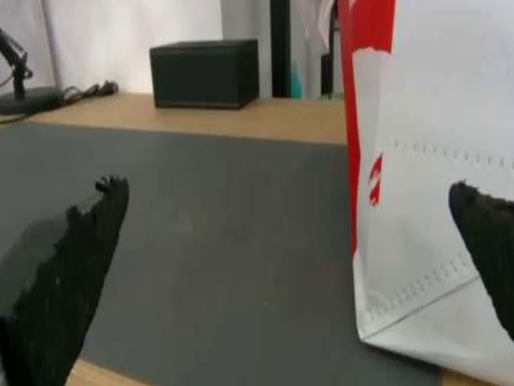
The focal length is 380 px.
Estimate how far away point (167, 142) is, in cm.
61.3
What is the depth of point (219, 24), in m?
0.869
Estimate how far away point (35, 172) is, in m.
0.543
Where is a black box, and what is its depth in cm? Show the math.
Position in the image: (214, 75)
Endpoints: (151, 77), (257, 73)
Size in pixels = √((257 − 151)² + (77 − 73)²) = 106 px
Actual size ≈ 22.5 cm
Distance = focal length × actual size / size in pixels = 380 × 22.5 / 106 = 80.7 cm
